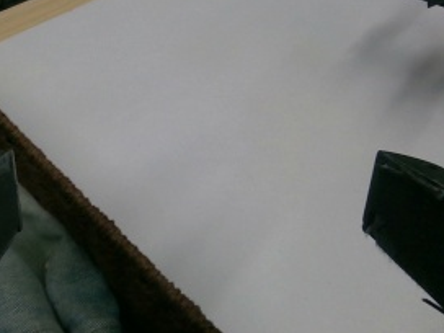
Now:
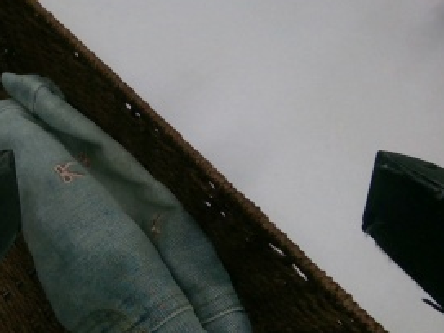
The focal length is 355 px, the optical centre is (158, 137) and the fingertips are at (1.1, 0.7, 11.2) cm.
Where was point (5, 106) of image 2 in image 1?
out of view
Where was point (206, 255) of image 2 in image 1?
[93, 287]
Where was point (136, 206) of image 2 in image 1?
[31, 241]
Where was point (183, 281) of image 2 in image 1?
[62, 315]
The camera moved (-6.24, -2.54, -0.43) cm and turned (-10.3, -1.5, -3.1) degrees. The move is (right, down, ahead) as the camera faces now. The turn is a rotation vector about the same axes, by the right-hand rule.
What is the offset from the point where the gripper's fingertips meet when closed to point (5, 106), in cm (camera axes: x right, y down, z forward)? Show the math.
Same point in image 1: out of view, so can't triangulate
Depth by eye: about 24.8 cm
Right of the camera = (x - centre x) * depth / focal length = (5 - 158) * 24.8 / 355 = -10.7 cm
Down from the camera = (y - centre y) * depth / focal length = (106 - 137) * 24.8 / 355 = -2.2 cm
Offset = (right, down, depth) - fingertips = (-10.7, -2.2, 24.8) - (1.1, 0.7, 11.2) = (-11.8, -2.9, 13.6) cm
Would the fingertips close on that exact spot? no
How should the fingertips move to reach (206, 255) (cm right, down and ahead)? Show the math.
Same point in image 1: (93, 287)
Lens distortion: small
With the camera's turn undone = (93, 287) rotated by (10.3, 1.5, 3.1) degrees = (100, 213)
Shift in x = 100 - 206 = -106 px
Pixels from centre = 100 - 158 = -58 px
Depth = (focal length * move right - pixels from centre * move ahead) / shift = (355 * (-6.24) - (-58) * (-0.43)) / (-106) = (-2215.2 - 24.94) / (-106) = -2240.14 / (-106) = 21.1 cm
Right of the camera = (x - centre x) * depth / focal length = (206 - 158) * 21.1 / 355 = 2.9 cm
Down from the camera = (y - centre y) * depth / focal length = (255 - 137) * 21.1 / 355 = 7.0 cm
Offset = (right, down, depth) - fingertips = (2.9, 7.0, 21.1) - (1.1, 0.7, 11.2) = (1.8, 6.3, 9.9) cm
Would the fingertips close on that exact spot? no
